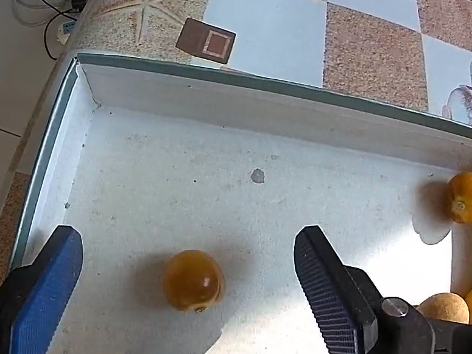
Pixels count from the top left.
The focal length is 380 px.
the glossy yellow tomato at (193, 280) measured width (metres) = 0.021
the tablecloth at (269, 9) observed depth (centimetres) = 18.4
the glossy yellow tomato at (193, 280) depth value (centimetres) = 11.7
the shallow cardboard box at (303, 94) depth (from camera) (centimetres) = 12.7
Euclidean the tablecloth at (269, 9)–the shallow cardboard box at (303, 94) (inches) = 3.0
